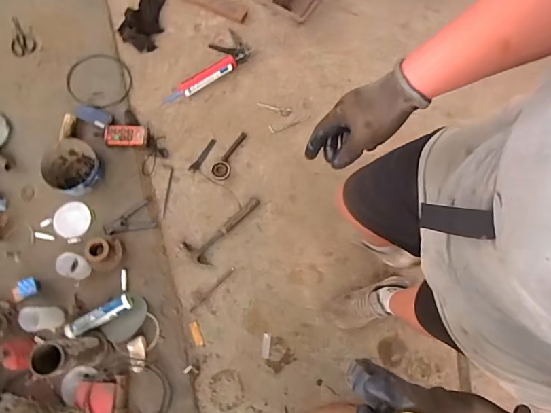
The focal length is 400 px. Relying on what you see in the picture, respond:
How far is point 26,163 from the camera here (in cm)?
153.6

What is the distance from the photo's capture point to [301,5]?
1.751 meters

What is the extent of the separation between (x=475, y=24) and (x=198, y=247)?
3.836 ft

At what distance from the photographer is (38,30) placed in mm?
1750

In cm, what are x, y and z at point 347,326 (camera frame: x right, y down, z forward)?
(23.7, 39.6, 132.9)

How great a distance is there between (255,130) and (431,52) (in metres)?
1.155

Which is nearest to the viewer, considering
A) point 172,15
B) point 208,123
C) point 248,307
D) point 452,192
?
point 452,192

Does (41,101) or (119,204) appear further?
(41,101)

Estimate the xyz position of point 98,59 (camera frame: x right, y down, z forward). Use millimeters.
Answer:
(-745, -620, 1700)

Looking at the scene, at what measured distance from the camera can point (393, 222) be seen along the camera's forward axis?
0.708 meters

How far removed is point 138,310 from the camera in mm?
1343

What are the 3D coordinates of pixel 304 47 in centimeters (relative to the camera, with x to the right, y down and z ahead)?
(11.8, -65.6, 166.8)

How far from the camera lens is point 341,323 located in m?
1.327

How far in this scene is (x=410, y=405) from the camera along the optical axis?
1.207 feet

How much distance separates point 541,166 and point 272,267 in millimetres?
1161

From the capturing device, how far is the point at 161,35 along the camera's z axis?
5.598 feet

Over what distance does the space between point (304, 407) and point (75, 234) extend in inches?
38.44

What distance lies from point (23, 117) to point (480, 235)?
175.9 centimetres

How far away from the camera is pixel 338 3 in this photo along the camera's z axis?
169.9 centimetres

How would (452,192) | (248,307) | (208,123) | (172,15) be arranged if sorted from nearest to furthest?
(452,192)
(248,307)
(208,123)
(172,15)

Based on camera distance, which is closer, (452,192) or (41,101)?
(452,192)

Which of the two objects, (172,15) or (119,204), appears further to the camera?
(172,15)

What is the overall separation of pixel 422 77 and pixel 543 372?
376 mm
